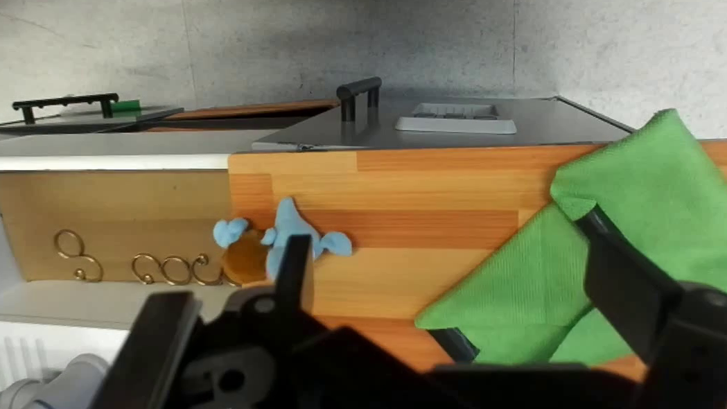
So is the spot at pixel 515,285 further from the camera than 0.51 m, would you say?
no

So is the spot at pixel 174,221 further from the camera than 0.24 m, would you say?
yes

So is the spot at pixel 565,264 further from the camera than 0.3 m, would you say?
yes

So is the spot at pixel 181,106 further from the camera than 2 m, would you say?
no

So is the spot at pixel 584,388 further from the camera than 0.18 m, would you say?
no

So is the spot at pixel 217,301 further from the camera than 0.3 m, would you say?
yes

